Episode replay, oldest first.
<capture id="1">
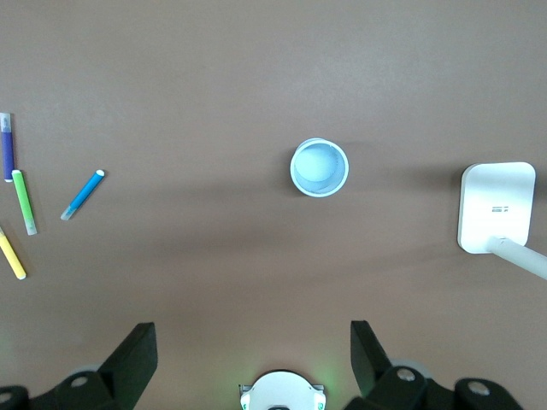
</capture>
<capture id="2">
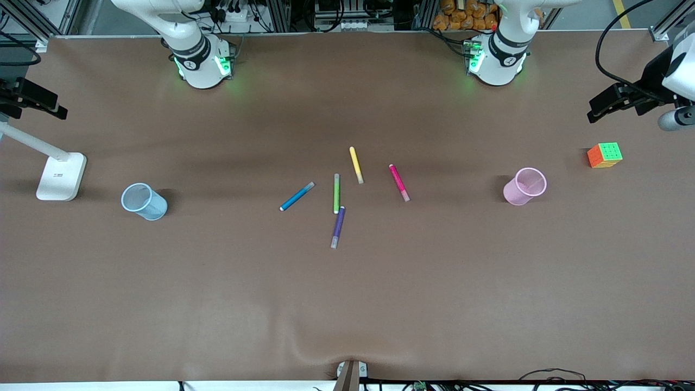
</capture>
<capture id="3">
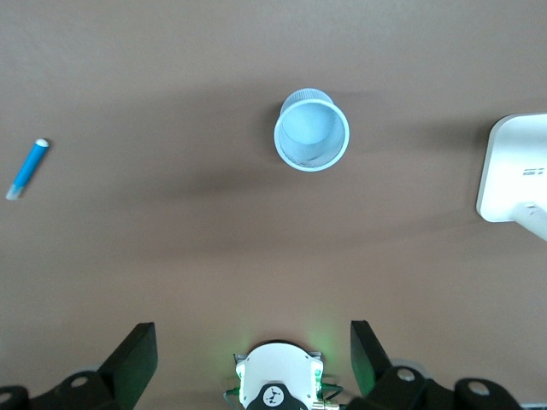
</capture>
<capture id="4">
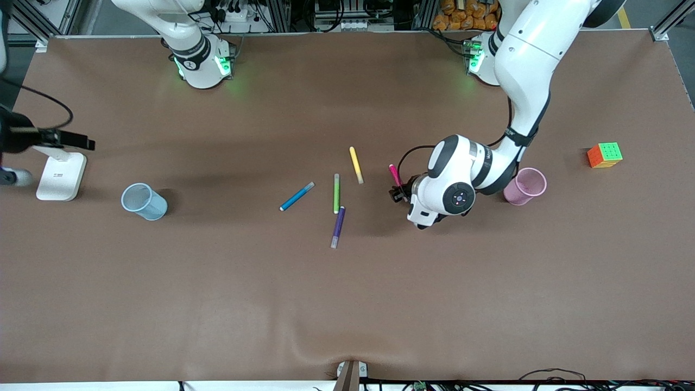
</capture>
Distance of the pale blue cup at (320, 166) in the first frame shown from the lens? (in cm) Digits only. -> 60.5
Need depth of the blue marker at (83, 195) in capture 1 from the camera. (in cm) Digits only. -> 64.1
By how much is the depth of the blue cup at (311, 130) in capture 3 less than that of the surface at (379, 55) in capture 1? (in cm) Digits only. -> 7.5
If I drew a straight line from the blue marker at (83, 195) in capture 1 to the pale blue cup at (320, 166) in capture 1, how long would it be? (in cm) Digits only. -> 46.1
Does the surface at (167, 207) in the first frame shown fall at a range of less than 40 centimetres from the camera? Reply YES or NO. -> NO
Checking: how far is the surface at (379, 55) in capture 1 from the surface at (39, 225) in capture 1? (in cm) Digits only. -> 73.5
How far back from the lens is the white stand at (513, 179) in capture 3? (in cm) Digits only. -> 49.1
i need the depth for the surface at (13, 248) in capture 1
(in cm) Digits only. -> 69.0
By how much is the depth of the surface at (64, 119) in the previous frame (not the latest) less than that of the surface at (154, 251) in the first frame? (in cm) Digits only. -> 17.4
